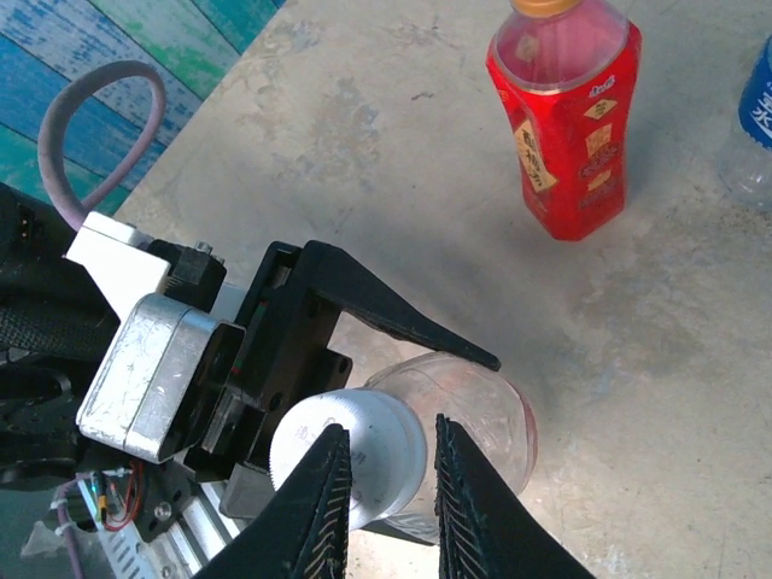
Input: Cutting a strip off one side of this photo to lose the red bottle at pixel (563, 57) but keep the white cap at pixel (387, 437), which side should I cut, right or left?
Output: right
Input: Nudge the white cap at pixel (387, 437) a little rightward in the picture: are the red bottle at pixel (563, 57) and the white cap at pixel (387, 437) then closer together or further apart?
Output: closer together
